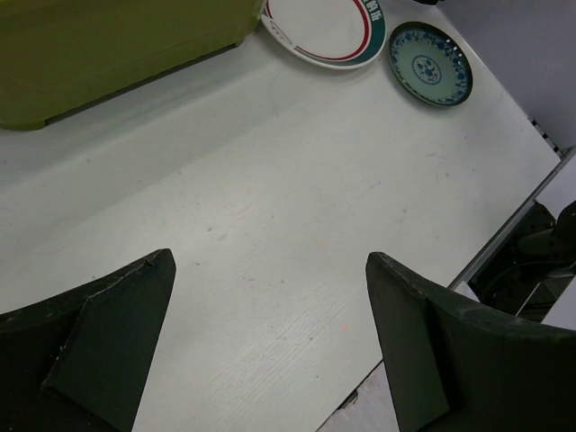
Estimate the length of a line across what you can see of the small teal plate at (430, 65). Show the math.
Actual span ≈ 15.2 cm
Opposite edges: (395, 29), (465, 99)
Apparent span = √((465 - 395)² + (99 - 29)²) = 99 px
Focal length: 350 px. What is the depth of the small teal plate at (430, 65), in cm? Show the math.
Depth = focal length × actual span / apparent span = 350 × 15.2 / 99 = 53.7 cm
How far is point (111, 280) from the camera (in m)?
0.10
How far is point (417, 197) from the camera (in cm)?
46.7
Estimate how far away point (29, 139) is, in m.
0.34
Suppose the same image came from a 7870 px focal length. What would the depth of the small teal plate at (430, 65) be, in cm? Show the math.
Depth = focal length × actual span / apparent span = 7870 × 15.2 / 99 = 1208.3 cm
